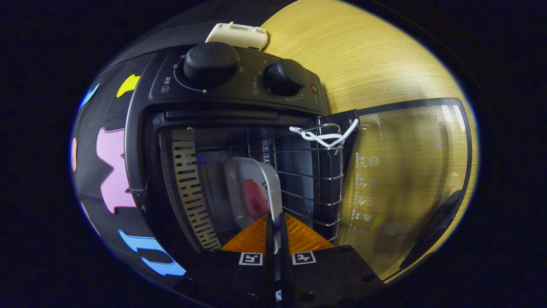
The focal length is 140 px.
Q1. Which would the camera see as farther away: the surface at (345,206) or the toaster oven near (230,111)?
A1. surface at (345,206)

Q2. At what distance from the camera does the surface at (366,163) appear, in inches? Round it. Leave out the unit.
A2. 5

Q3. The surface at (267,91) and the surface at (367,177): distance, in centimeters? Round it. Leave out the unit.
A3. 14

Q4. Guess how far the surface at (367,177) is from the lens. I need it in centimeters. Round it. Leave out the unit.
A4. 13

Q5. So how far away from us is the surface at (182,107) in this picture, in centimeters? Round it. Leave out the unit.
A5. 6

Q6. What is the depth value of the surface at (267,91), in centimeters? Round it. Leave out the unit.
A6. 9

